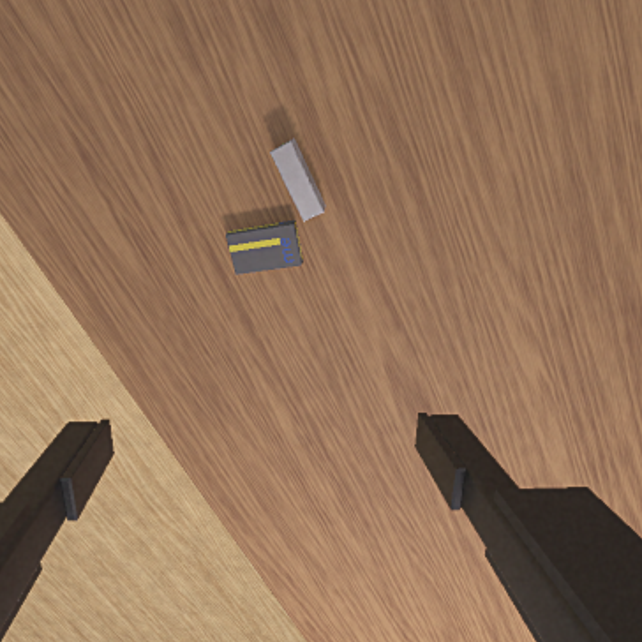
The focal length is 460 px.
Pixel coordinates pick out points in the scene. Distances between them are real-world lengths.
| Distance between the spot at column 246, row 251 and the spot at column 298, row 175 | 0.075 m |
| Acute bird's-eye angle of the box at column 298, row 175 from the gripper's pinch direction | 62 degrees |
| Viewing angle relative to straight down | 27 degrees |
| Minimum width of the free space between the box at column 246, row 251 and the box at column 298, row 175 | 0.009 m |
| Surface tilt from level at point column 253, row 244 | 0 degrees |
